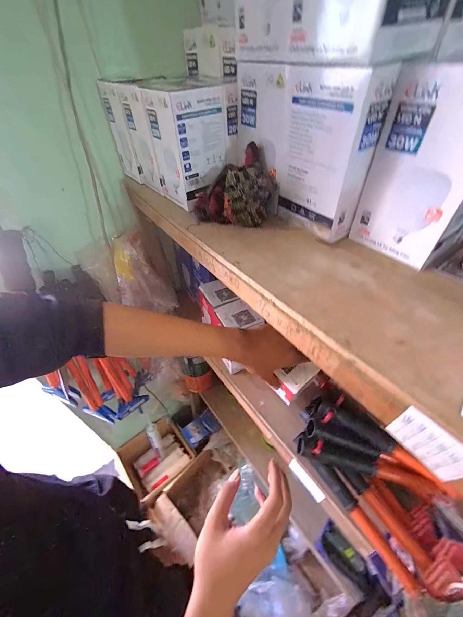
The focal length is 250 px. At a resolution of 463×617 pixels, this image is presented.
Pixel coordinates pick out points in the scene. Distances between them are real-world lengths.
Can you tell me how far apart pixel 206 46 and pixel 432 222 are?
20.19 inches

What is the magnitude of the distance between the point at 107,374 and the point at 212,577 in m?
0.638

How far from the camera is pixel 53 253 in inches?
22.14

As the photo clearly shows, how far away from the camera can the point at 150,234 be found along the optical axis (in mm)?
614

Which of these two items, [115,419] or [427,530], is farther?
[115,419]

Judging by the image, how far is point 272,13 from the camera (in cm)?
28.1

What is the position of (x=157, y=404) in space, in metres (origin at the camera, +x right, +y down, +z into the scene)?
(-0.291, 0.379, 0.998)

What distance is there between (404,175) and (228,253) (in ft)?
0.703

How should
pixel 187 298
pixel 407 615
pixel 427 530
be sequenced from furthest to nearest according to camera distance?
pixel 187 298, pixel 427 530, pixel 407 615

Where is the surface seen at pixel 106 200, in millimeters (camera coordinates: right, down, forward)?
(-271, -233, 548)

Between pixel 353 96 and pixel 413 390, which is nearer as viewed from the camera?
pixel 413 390

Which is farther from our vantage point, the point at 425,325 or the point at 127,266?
the point at 127,266

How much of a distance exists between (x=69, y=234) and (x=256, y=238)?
1.412 ft

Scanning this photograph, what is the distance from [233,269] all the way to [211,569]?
1.075 feet

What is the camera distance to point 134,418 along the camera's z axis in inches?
43.95

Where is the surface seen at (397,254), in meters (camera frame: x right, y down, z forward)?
(0.210, -0.069, 0.320)

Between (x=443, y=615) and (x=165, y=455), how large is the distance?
3.892 ft

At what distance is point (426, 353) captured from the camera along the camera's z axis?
0.702 feet

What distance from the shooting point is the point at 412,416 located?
0.189 meters

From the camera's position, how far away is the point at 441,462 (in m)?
0.184

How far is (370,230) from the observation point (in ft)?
1.103

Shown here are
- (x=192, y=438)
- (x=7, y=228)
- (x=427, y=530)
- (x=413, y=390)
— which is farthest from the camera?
(x=192, y=438)

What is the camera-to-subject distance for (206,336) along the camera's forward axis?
0.387 meters
